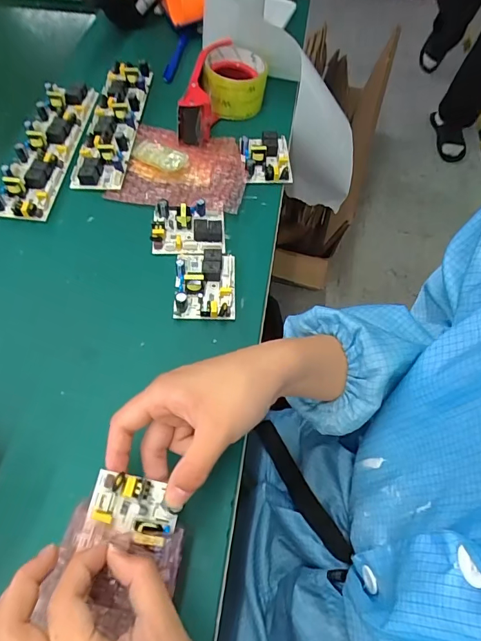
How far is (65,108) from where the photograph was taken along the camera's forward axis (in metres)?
0.570

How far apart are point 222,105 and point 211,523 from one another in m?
0.516

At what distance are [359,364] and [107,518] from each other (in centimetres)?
20.7

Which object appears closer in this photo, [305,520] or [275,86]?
[305,520]

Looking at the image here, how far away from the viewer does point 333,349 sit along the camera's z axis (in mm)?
331

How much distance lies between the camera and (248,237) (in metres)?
0.479

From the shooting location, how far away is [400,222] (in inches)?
66.95

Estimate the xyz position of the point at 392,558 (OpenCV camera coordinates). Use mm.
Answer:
(109, 171, 304)

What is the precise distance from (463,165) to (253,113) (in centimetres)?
165.3

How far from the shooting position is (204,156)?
53.1 centimetres

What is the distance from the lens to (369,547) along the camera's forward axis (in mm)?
338

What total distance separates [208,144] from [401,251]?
3.738 feet

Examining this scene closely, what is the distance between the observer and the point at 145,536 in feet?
0.901

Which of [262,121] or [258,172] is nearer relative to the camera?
[258,172]

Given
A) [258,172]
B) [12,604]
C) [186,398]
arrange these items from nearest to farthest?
[12,604], [186,398], [258,172]

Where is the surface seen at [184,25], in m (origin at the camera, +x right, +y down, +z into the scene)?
(-0.093, -0.486, 0.692)

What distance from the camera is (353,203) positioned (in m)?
1.094

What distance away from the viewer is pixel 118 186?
1.650ft

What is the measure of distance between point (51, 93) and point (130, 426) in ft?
1.649

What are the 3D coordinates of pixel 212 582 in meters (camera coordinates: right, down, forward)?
(-0.021, 0.200, 0.321)

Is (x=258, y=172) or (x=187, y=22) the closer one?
(x=258, y=172)

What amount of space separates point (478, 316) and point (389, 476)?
0.478ft

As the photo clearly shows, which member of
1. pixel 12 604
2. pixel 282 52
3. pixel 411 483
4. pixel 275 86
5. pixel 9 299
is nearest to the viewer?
pixel 12 604
